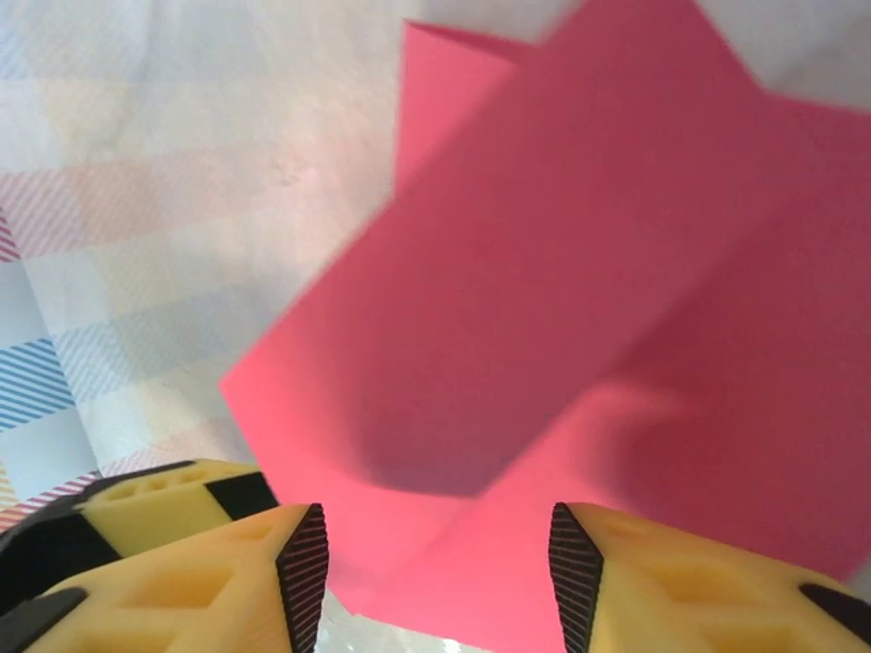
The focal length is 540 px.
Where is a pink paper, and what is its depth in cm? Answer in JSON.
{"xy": [581, 204], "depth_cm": 8.4}
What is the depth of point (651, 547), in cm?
7.1
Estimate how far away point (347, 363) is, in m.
0.132
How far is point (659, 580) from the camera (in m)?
0.069
